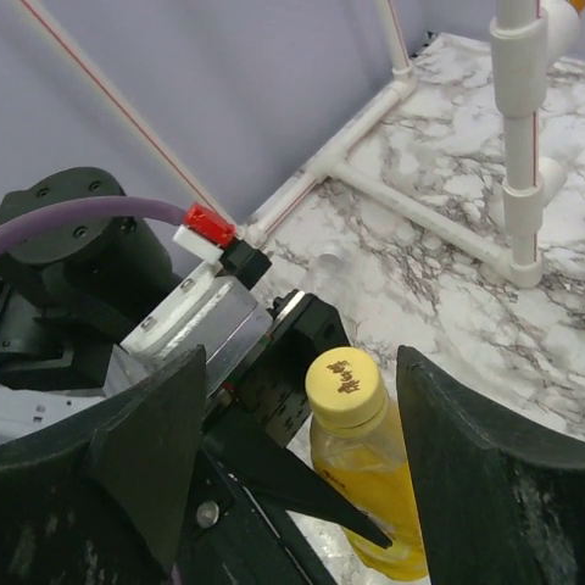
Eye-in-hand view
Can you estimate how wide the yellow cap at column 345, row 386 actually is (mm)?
~28 mm
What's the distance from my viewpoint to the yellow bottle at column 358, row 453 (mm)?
~199 mm
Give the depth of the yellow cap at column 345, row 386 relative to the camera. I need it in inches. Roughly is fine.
~7 in
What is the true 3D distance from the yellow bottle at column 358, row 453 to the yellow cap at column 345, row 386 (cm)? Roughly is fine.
~4 cm
